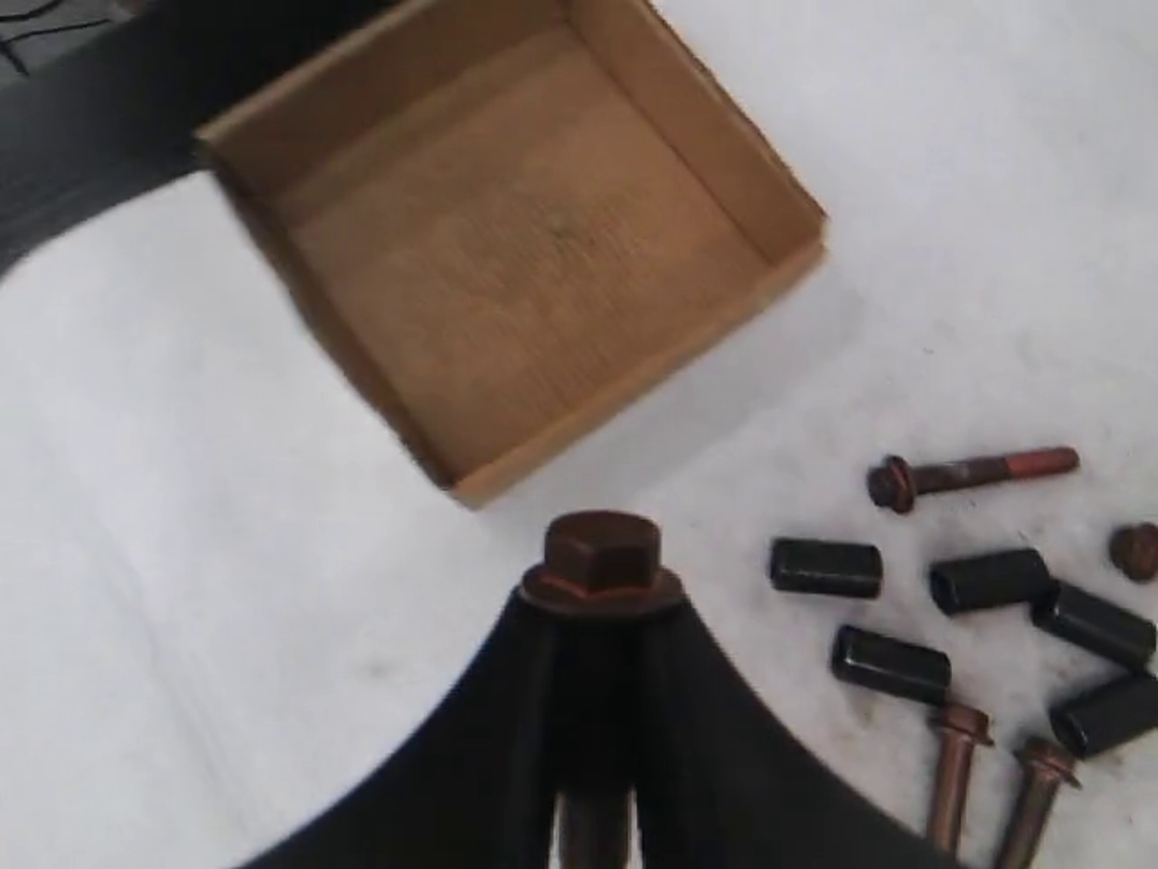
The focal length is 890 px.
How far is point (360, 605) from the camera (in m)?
0.308
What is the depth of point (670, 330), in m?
0.333
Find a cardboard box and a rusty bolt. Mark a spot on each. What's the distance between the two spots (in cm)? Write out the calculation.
Cardboard box: pixel (509, 200), depth ≈ 34.4 cm
Rusty bolt: pixel (1131, 544), depth ≈ 30.8 cm
Gap across the image ≈ 25.0 cm
Depth gap = 34.4 - 30.8 = 3.6 cm
Total distance = √(gap across the image² + depth gap²) = √(25.0² + 3.6²) = 25.3 cm
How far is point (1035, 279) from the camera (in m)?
0.341
